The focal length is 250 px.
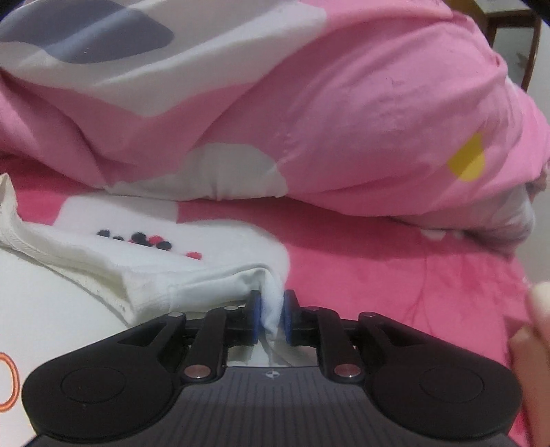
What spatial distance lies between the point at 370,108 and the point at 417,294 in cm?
15.9

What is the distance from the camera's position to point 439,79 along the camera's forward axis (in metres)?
0.126

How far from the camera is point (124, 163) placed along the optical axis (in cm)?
17.0

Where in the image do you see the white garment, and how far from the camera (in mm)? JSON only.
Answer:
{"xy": [165, 292], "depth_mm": 105}

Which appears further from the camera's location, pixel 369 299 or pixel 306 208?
pixel 306 208

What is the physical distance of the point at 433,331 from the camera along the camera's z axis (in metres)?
0.170

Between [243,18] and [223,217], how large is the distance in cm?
14.7

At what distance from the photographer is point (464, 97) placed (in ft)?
0.427

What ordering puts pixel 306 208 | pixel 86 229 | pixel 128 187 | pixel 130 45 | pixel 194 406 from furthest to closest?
pixel 306 208 → pixel 128 187 → pixel 86 229 → pixel 130 45 → pixel 194 406

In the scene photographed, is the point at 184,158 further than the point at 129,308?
Yes

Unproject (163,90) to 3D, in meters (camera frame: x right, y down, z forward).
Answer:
(-0.064, -0.084, 0.123)

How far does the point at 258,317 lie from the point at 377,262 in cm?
14.9

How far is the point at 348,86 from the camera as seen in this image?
13.1cm

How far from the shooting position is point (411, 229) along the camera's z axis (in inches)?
10.58

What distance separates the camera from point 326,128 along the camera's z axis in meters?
0.146

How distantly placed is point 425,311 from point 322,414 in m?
0.187

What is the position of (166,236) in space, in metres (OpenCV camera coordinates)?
(-0.075, 0.000, 0.174)

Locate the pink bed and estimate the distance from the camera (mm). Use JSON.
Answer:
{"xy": [378, 248], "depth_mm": 228}

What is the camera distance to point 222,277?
122mm
